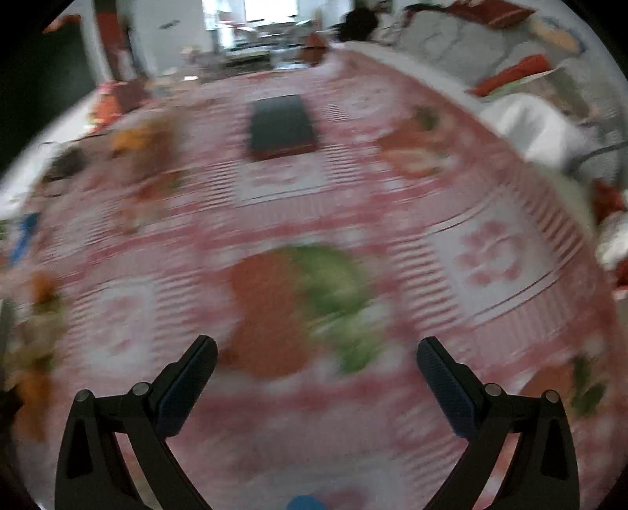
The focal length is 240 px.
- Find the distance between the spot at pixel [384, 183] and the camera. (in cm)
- About 17.8 centimeters
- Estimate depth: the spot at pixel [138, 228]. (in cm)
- About 17.1 centimeters
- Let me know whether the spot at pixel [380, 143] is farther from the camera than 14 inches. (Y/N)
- N
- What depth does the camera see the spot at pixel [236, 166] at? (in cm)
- About 20.3 centimeters
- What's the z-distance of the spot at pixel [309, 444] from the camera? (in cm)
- About 9.3 centimeters
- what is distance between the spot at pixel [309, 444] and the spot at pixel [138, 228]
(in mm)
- About 210 millimeters
